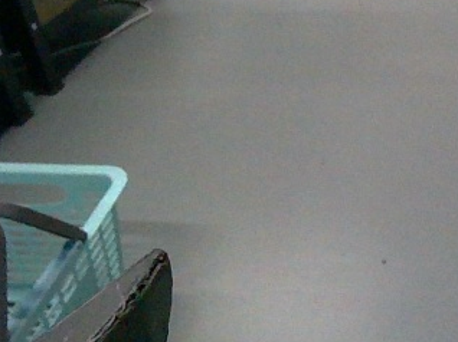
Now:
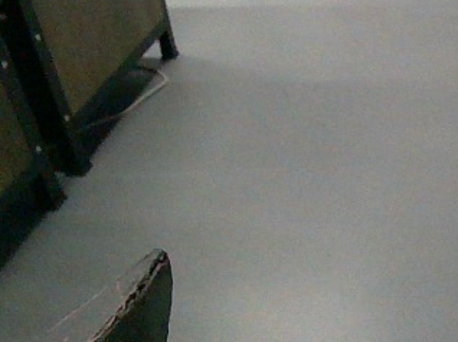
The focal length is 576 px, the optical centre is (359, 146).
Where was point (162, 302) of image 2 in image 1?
on the gripper
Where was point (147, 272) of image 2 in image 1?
on the gripper
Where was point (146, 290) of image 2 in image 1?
on the gripper
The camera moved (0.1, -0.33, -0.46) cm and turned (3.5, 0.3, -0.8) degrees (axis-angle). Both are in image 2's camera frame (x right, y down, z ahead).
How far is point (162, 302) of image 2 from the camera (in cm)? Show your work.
Same point in image 1: it moves with the camera, so can't triangulate
Estimated depth: about 9.3 cm
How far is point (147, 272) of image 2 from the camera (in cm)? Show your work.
Same point in image 1: it moves with the camera, so can't triangulate
Estimated depth: about 8.9 cm
